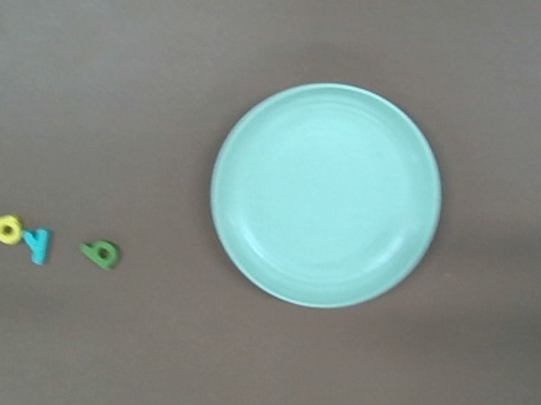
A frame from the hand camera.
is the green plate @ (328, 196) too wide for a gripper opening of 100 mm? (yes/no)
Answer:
yes
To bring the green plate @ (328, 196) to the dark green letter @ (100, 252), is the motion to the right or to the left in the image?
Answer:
left
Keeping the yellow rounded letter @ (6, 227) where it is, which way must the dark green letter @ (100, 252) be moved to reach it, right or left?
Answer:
left
